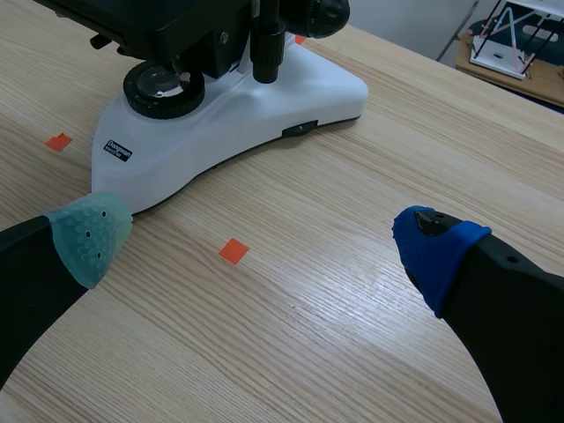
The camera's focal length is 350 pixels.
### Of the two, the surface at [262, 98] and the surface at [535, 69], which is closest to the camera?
I'd say the surface at [262, 98].

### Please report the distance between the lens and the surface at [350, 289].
About 12 inches from the camera.

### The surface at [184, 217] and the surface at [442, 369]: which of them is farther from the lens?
The surface at [184, 217] is more distant.

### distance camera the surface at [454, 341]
11 inches from the camera.

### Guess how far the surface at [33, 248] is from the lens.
The surface at [33, 248] sits about 3 inches away.

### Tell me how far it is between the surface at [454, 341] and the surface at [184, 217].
Estimated: 10 inches.

